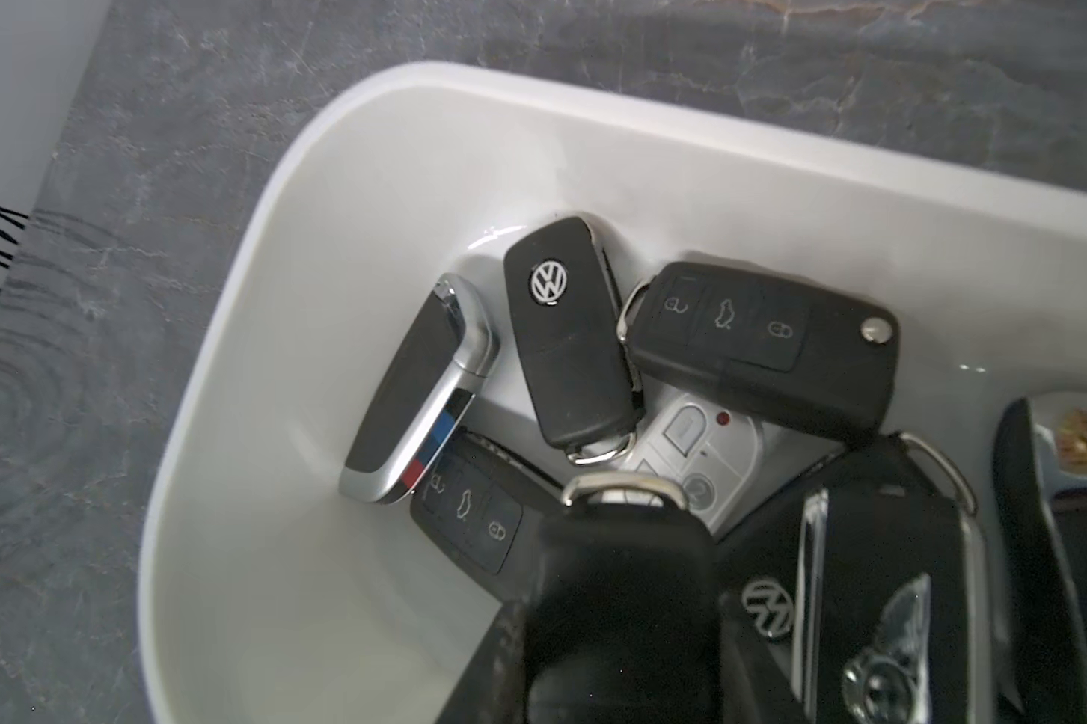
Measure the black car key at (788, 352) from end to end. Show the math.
Actual size ~ 6.4 cm
Edge pixels: (638, 309), (892, 383)
Size in the image = sqrt((892 - 638)**2 + (383 - 309)**2) = 265 px
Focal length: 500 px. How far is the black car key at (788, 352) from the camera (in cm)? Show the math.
Depth = focal length * actual size / size in the image = 500 * 6.4 / 265 = 12.1 cm
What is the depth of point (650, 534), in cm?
8.6
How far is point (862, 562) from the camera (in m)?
0.100
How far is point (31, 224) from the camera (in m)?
0.330
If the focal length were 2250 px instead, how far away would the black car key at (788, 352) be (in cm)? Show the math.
Depth = focal length * actual size / size in the image = 2250 * 6.4 / 265 = 54.3 cm
